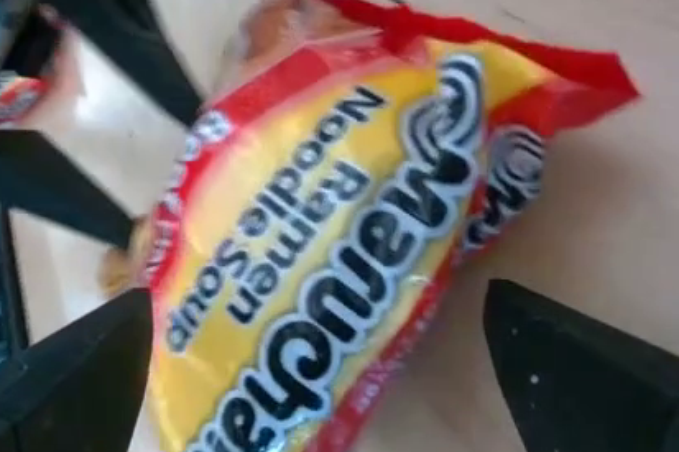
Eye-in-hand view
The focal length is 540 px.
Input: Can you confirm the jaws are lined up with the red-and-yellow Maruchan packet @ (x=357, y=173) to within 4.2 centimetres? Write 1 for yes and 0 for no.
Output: 1
